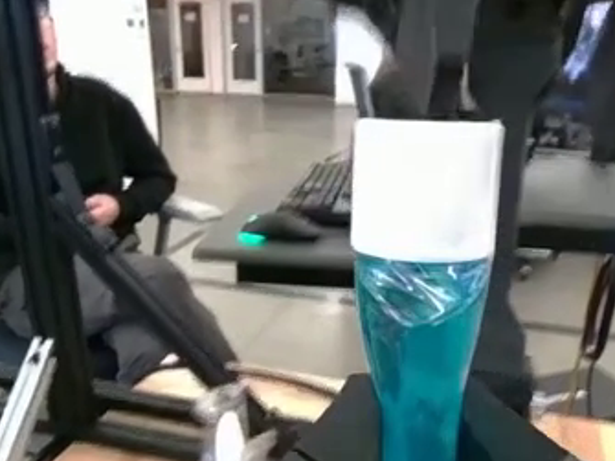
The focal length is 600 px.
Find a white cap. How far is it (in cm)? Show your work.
Position in the image: (426, 162)
Endpoints: (354, 189), (497, 192)
Apparent span = sqrt((497 - 354)**2 + (192 - 189)**2) = 143 px
True span ~ 2.1 cm
Distance from the camera = focal length * true span / apparent span = 600 * 2.1 / 143 = 8.8 cm
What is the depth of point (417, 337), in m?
0.087
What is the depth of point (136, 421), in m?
0.577
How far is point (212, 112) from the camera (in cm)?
492.1
